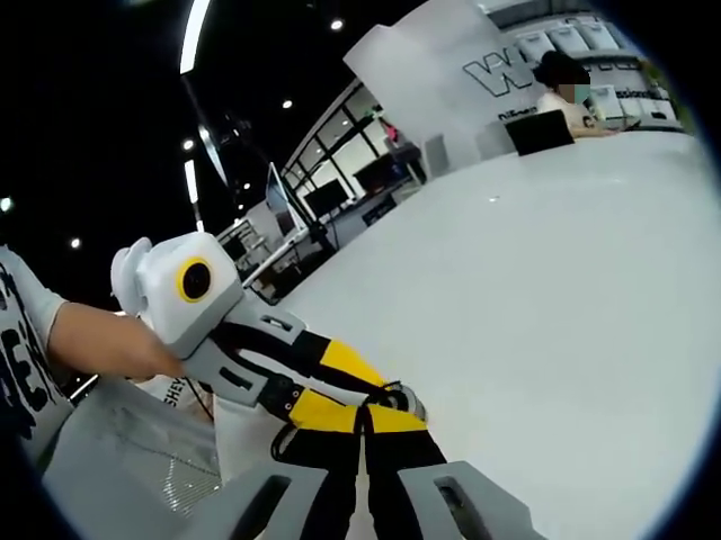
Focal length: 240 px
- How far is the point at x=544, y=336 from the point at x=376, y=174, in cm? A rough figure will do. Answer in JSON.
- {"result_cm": 304}
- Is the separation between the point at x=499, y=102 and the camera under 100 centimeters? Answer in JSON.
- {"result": false}
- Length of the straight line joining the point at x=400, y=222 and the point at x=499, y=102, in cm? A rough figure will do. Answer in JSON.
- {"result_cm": 190}
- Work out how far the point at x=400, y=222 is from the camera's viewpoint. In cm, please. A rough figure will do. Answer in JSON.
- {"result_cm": 60}
